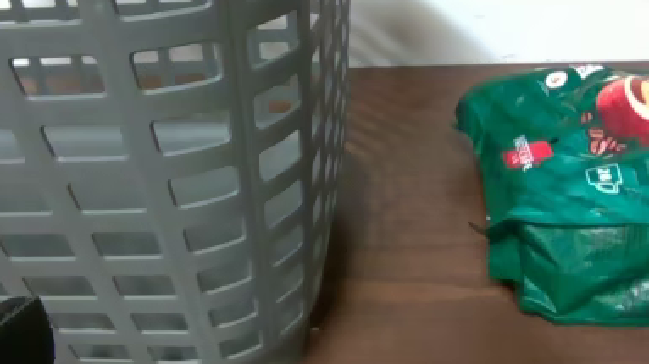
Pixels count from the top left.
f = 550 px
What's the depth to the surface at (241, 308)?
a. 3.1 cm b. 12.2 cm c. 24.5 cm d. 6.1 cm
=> c.
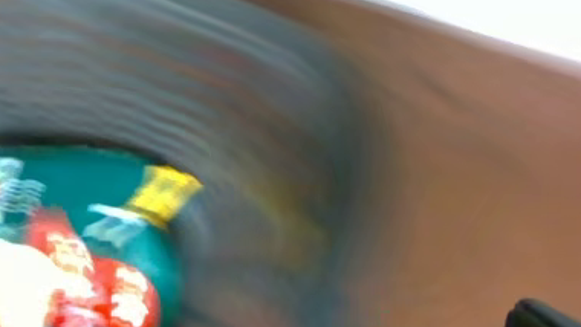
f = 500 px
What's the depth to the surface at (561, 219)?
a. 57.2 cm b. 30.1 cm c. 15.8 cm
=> a.
